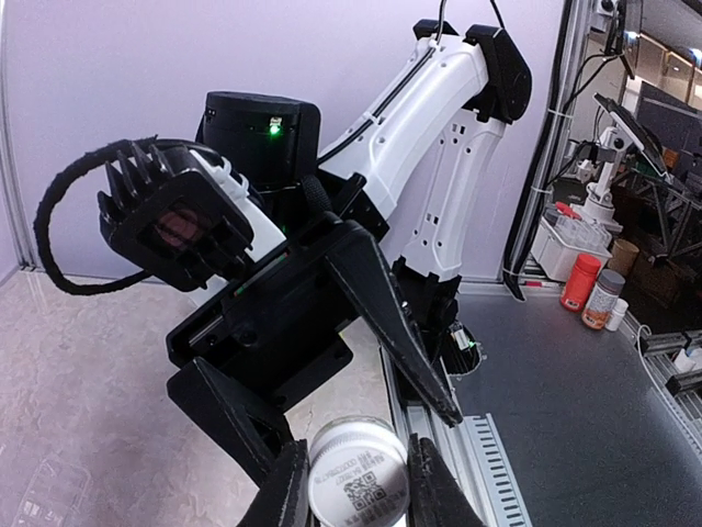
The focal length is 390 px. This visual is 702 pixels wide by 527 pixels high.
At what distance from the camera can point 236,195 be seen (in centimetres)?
14.7

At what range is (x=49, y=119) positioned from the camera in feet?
1.694

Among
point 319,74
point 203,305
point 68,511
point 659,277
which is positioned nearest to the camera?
point 203,305

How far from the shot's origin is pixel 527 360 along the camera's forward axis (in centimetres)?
55.0

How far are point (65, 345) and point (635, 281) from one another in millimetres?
3490

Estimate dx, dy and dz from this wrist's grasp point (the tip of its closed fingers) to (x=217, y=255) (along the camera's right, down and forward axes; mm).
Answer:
(-47, -54, 32)

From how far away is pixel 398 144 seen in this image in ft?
0.932

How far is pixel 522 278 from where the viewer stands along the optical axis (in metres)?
0.767

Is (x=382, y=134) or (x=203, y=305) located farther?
(x=382, y=134)

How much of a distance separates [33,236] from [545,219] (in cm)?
113.2

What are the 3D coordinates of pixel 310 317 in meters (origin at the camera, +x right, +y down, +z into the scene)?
(-0.017, 0.023, 0.162)

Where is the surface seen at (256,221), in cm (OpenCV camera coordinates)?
(-4.1, -1.8, 16.1)

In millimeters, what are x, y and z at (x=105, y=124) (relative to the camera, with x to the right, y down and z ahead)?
(-420, -237, 540)

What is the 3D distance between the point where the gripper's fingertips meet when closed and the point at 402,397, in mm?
393

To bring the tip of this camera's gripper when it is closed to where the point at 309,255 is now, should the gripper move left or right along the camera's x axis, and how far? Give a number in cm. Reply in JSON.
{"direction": "left", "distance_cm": 1.8}

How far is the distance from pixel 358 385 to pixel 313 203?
0.311m

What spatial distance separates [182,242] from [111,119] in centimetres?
60.4

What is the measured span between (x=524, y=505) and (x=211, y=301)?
393 mm

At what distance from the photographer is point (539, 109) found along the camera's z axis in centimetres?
58.5

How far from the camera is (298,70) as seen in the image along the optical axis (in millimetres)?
536

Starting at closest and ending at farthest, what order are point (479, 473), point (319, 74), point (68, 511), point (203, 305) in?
point (203, 305)
point (68, 511)
point (479, 473)
point (319, 74)

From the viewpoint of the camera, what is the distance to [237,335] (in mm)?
151

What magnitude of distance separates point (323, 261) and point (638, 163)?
4.215 metres

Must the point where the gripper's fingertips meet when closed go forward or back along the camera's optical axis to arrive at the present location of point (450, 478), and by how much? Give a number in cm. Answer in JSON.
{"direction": "back", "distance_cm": 2.3}

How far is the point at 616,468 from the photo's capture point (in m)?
0.372

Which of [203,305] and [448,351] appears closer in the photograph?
[203,305]

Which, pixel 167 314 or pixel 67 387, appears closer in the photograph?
pixel 67 387
